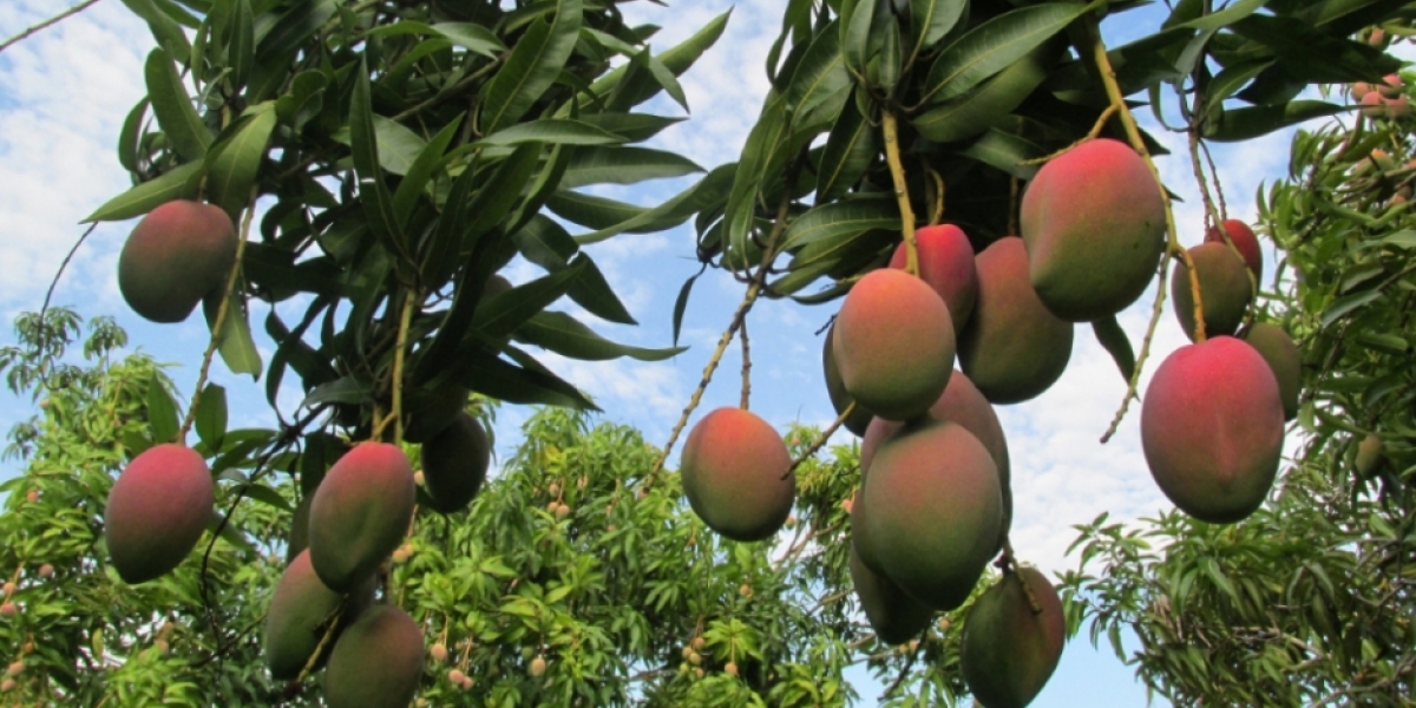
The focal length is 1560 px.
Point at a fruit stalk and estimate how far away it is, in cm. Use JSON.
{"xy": [1155, 172], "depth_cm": 82.3}
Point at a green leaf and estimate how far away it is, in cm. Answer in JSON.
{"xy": [371, 168], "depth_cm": 108.5}
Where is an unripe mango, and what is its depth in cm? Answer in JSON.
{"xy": [932, 511], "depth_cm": 80.5}
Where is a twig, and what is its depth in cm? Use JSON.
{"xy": [217, 321], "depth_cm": 110.2}
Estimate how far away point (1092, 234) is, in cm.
80.8
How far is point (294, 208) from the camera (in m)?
1.25
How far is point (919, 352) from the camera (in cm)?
82.3
